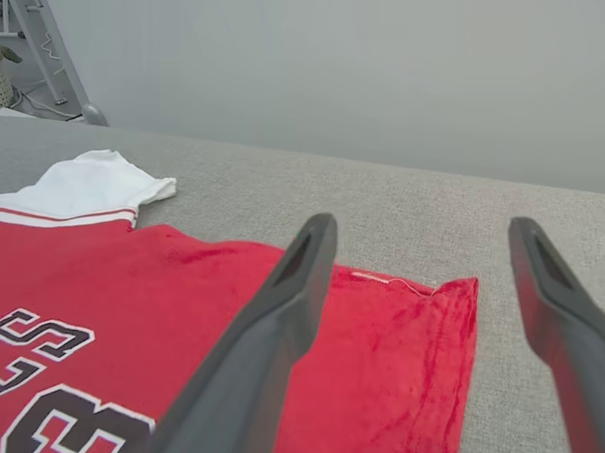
(1) The spot at (x=307, y=444) vs the spot at (x=142, y=190): is the first one farther from the camera? Write 1 for yes and 0 for no.
Solution: 0
(2) what depth is the spot at (x=443, y=295) at
(in mm)
Solution: 286
(3) Which of the spot at (x=346, y=272) and the spot at (x=49, y=30) is at the greater distance from the camera?
Solution: spot at (x=49, y=30)
(4) If you measured from the camera, how much farther would the spot at (x=98, y=154) be than the spot at (x=373, y=235), in mm?
Solution: 128
